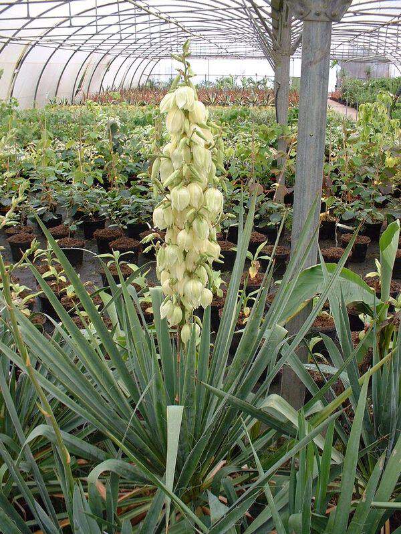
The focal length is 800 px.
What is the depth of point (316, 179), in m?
2.257
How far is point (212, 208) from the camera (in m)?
1.880
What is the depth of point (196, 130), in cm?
184.5
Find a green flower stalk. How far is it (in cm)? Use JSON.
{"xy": [186, 204], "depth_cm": 184.8}
